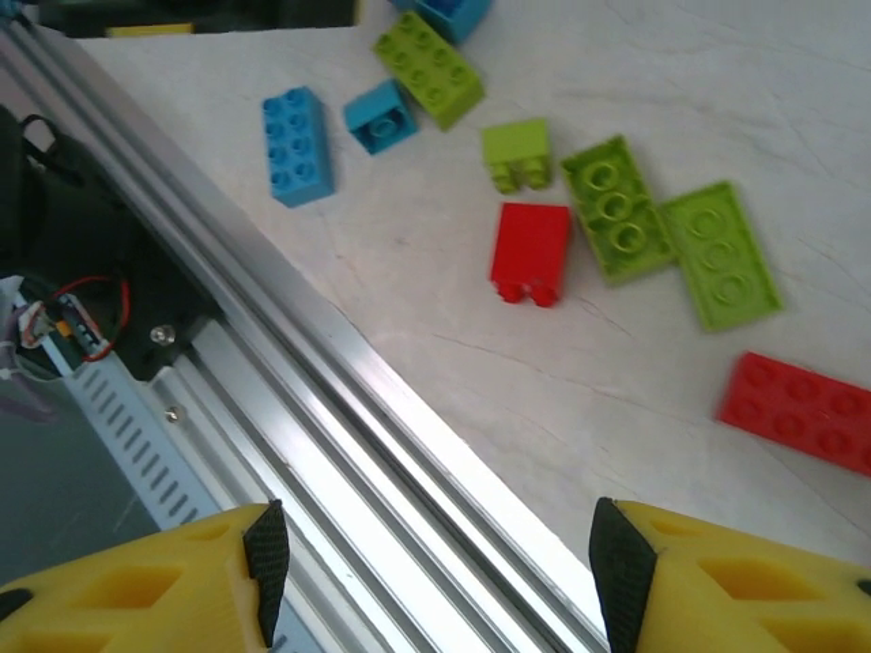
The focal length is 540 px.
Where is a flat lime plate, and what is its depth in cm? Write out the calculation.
Location: (717, 253)
Edge pixels: (693, 190), (745, 323)
Apparent span = sqrt((745 - 693)**2 + (323 - 190)**2) = 143 px
True span ~ 6.5 cm
Depth = focal length * true span / apparent span = 540 * 6.5 / 143 = 24.5 cm
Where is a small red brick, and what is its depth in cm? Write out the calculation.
Location: (531, 253)
Edge pixels: (494, 248), (565, 258)
Apparent span = sqrt((565 - 494)**2 + (258 - 248)**2) = 72 px
True span ~ 3.3 cm
Depth = focal length * true span / apparent span = 540 * 3.3 / 72 = 24.8 cm
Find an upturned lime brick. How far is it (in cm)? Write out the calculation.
Location: (615, 206)
Edge pixels: (590, 148), (642, 274)
Apparent span = sqrt((642 - 590)**2 + (274 - 148)**2) = 136 px
True span ~ 6.5 cm
Depth = focal length * true span / apparent span = 540 * 6.5 / 136 = 25.8 cm
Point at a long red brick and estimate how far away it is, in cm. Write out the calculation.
Location: (798, 408)
Edge pixels: (791, 447), (818, 374)
Apparent span = sqrt((818 - 791)**2 + (447 - 374)**2) = 78 px
True span ~ 3.1 cm
Depth = focal length * true span / apparent span = 540 * 3.1 / 78 = 21.5 cm
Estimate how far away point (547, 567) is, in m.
0.25
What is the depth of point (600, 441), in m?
0.25
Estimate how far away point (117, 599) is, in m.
0.07
